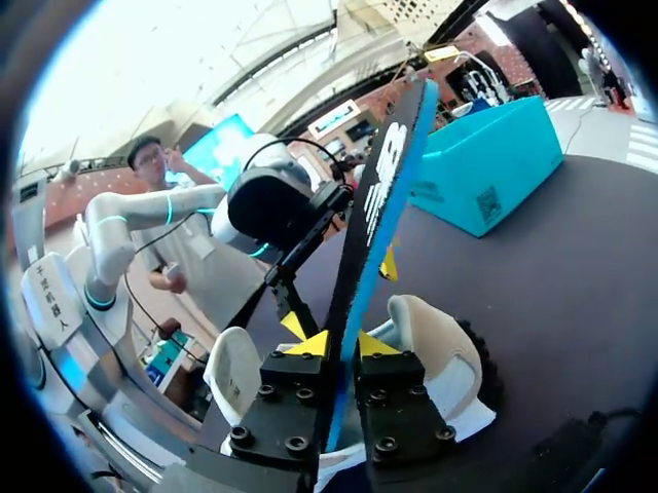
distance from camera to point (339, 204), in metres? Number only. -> 0.197
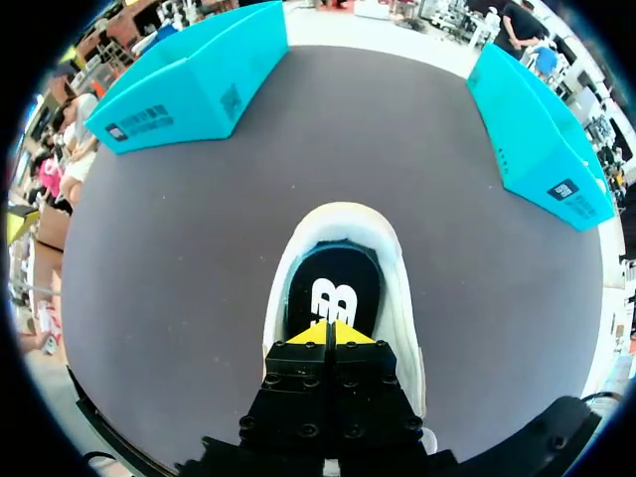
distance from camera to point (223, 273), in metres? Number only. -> 0.199
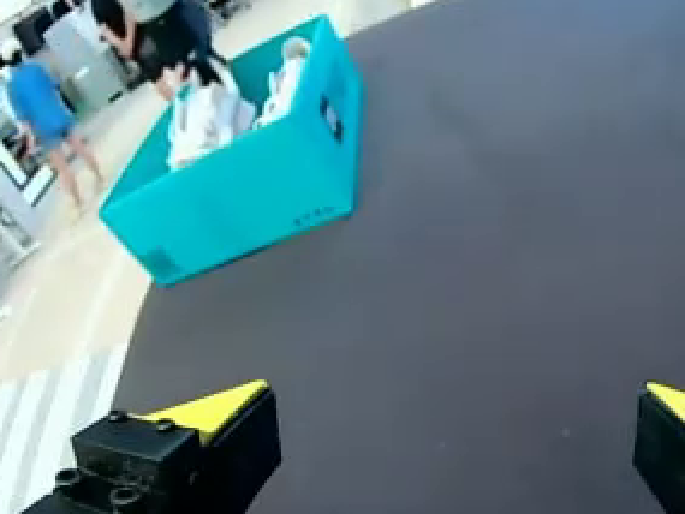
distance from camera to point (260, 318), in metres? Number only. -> 0.527
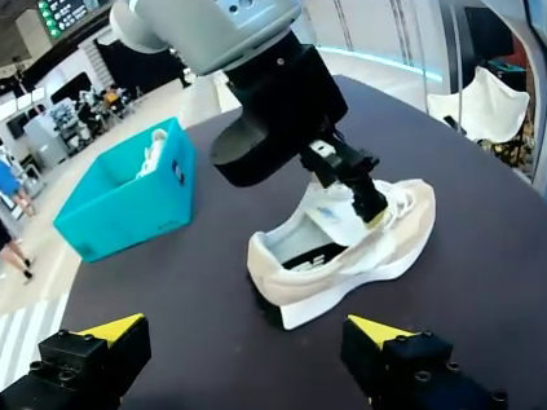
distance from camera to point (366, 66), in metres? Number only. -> 3.795
